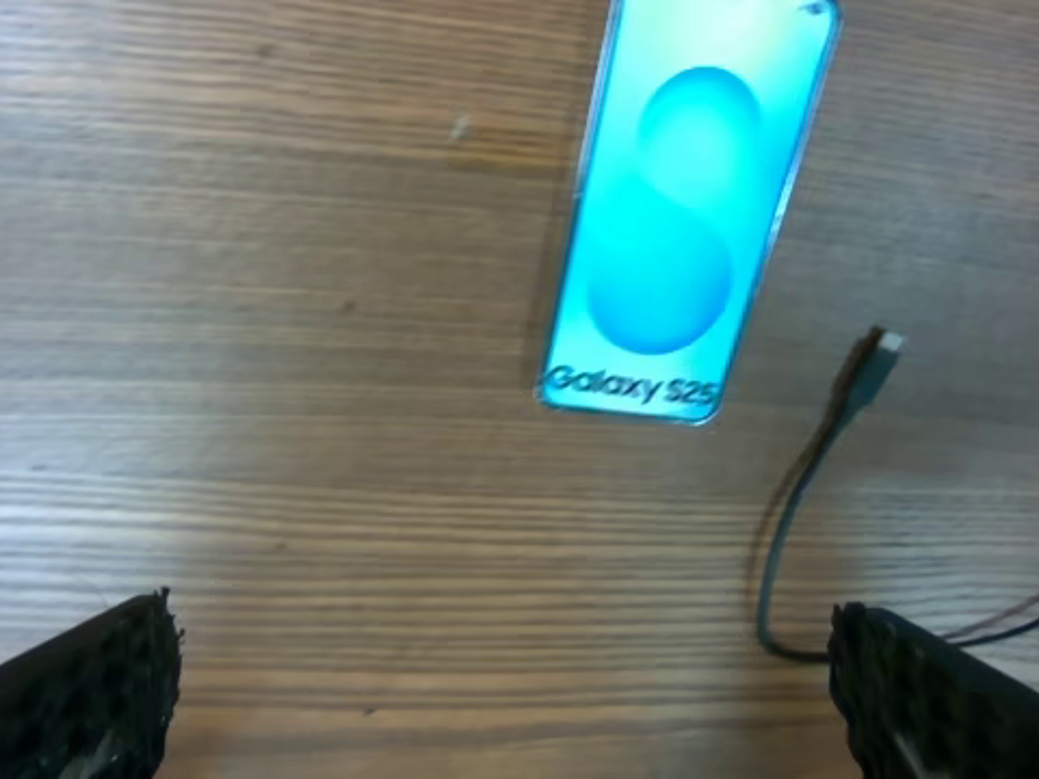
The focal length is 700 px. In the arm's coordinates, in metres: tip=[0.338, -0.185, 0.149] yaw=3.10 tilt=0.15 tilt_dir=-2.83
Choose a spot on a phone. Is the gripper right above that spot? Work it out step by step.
Phone: at (713, 68)
Where the gripper would land: (450, 305)
Error right in the image ≈ 0.082 m
Error up in the image ≈ 0.076 m
Image right, in the arm's axes = (cos(yaw), sin(yaw)) = (cos(3.10), sin(3.10)) = (-0.999, 0.042)
Image up, in the arm's axes = (-sin(yaw), cos(yaw)) = (-0.042, -0.999)
Move = error right × image right + error up × image up = 0.082 × (-0.999, 0.042) + 0.076 × (-0.042, -0.999) = (-0.085, -0.072) m
Goal = tip + move = (0.338, -0.185) + (-0.085, -0.072) = (0.253, -0.257) m
Length of the move = √((-0.085)² + (-0.072)²) = 0.111 m
Lined up (within 0.02 m)? 0.111 ≥ 0.02, so no
